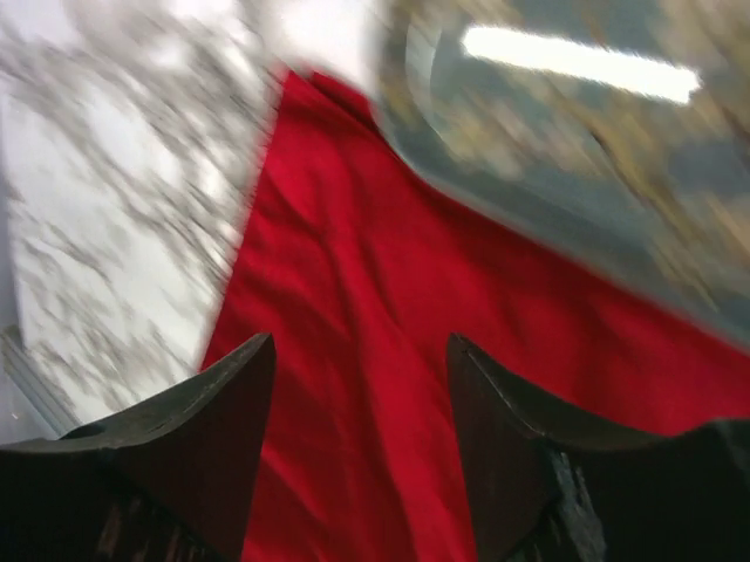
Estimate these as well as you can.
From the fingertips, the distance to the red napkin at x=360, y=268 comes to 3 in.
